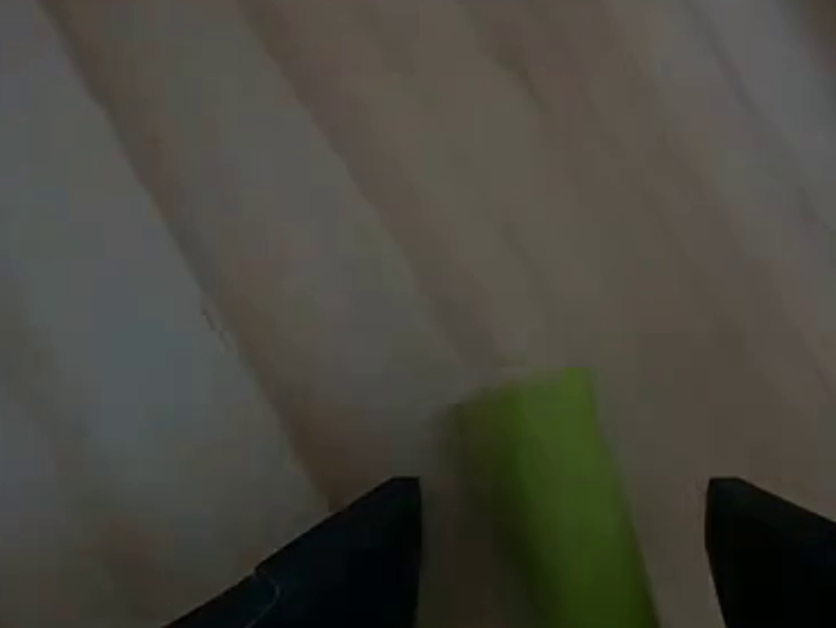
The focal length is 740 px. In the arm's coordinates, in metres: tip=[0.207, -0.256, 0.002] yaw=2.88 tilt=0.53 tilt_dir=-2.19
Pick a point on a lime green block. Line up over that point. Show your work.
Lime green block: at (565, 545)
Where the gripper would land: (567, 504)
Error right in the picture: about -0.002 m
Error up in the picture: about -0.006 m
Picture right, in the arm's axes = (cos(yaw), sin(yaw)) = (cos(2.88), sin(2.88)) = (-0.966, 0.259)
Picture up, in the arm's axes = (-sin(yaw), cos(yaw)) = (-0.259, -0.966)
Move = error right * picture right + error up * picture up = -0.002 * (-0.966, 0.259) + (-0.006) * (-0.259, -0.966) = (0.003, 0.005) m
Target = tip + move = (0.207, -0.256) + (0.003, 0.005) = (0.210, -0.251) m
Distance to move = sqrt(0.003^2 + 0.005^2) = 0.006 m
Lined up already (within 0.02 m)? 0.006 < 0.02, so yes
